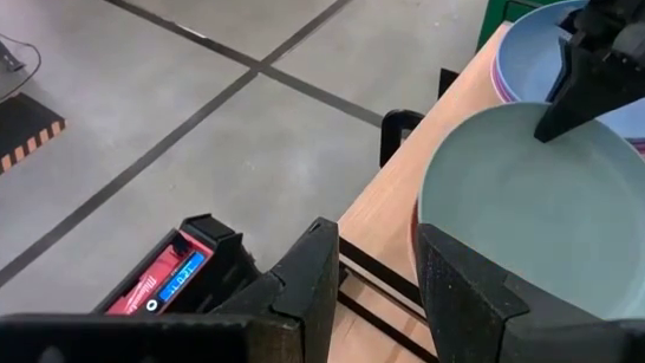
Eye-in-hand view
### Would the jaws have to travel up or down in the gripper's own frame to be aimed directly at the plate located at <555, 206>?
Down.

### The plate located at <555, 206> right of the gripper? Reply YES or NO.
YES.

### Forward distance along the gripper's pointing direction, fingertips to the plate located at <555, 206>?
Approx. 191 mm.

